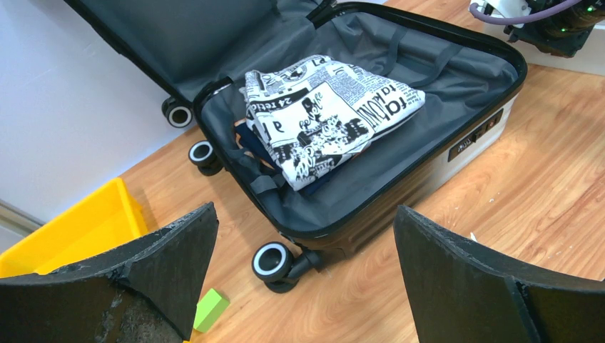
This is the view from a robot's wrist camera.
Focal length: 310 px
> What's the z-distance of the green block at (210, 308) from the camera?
16.2 inches
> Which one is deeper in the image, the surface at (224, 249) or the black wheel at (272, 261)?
The surface at (224, 249)
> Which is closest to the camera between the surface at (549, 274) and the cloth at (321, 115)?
The surface at (549, 274)
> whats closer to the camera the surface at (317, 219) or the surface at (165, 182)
The surface at (317, 219)
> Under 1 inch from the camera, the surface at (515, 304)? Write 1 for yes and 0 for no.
0
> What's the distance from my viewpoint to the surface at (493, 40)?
17.1 inches
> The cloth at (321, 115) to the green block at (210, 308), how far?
12.5 inches
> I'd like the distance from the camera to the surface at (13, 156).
22.7 inches
